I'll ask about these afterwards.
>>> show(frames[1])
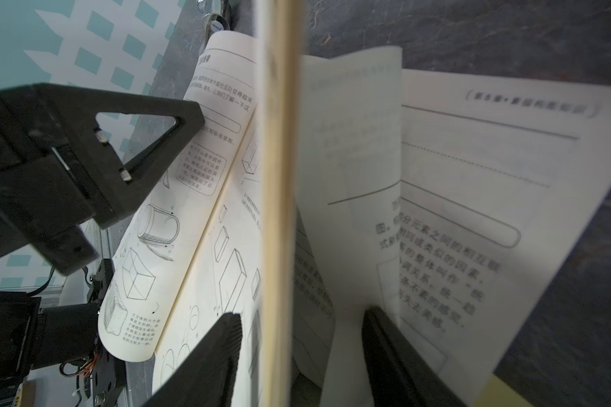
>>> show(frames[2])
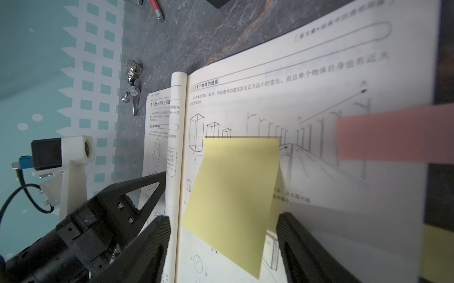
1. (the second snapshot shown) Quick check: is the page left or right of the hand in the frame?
right
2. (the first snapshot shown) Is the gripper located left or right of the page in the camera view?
right
